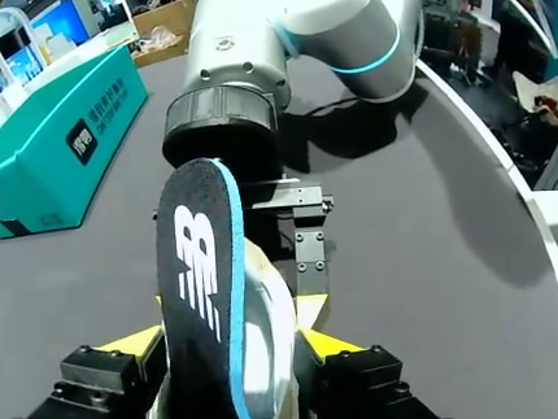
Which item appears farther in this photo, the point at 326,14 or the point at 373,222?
the point at 373,222

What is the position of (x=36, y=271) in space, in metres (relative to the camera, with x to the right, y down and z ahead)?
(-0.335, 0.081, 0.265)

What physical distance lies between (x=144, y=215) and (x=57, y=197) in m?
0.126

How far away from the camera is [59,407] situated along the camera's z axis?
41 millimetres

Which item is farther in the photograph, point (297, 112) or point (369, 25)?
point (297, 112)

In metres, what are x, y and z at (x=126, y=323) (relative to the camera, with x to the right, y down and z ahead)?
(-0.145, 0.110, 0.219)

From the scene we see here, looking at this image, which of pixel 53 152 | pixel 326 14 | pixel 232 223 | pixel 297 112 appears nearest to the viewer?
pixel 232 223

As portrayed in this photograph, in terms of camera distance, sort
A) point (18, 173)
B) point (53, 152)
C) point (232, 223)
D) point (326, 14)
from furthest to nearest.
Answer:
point (53, 152) → point (18, 173) → point (326, 14) → point (232, 223)

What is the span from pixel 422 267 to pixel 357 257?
0.065 meters

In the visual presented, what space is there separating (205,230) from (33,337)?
324 mm

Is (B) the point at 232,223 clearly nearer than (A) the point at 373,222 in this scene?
Yes

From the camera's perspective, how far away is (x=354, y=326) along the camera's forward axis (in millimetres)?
204

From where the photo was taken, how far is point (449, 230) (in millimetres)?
250

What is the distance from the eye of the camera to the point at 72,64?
312.3cm

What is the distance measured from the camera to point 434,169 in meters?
0.304

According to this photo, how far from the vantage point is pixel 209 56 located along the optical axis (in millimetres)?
197

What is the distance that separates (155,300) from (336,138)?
11.45 inches

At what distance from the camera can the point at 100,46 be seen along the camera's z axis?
3.184m

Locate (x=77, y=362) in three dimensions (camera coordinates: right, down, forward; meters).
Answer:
(-0.060, 0.046, 0.057)

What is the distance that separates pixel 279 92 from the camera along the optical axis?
8.67 inches

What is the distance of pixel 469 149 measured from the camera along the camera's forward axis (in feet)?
1.064

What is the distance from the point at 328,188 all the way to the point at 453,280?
0.164m

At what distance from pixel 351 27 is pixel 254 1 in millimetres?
98
